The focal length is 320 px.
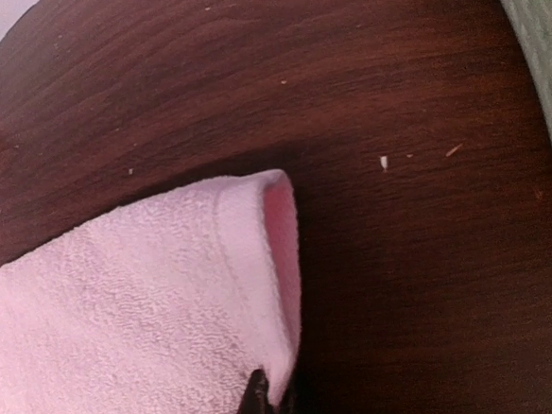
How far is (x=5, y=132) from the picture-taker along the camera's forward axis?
0.682ft

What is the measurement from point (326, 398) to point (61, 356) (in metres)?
0.14

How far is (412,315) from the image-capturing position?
3.37 inches

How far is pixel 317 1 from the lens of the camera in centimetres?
11.9

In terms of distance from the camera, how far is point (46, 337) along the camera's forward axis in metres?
0.14

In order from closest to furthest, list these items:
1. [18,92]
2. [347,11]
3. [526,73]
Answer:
1. [526,73]
2. [347,11]
3. [18,92]

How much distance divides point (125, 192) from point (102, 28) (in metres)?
0.14

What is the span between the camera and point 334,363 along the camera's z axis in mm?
90

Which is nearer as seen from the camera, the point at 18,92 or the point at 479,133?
the point at 479,133

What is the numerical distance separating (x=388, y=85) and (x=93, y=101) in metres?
0.16

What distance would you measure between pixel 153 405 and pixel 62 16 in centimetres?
31.7

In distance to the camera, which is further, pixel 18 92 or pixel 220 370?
pixel 18 92

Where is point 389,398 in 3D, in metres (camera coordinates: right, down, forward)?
(0.035, 0.058, 0.082)

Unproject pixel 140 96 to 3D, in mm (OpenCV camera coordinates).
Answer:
(-67, -55, 143)

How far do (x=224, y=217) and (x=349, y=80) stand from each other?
0.214 feet

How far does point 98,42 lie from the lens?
173mm

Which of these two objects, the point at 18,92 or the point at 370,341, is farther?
the point at 18,92

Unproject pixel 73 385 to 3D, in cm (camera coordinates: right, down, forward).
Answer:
(-10.8, 9.4, 12.8)

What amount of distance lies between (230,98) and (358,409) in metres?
0.12

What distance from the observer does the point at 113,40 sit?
16.6cm

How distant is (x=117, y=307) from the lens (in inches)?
4.86

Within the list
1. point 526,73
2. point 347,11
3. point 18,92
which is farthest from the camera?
point 18,92

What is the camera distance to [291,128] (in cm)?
11.1
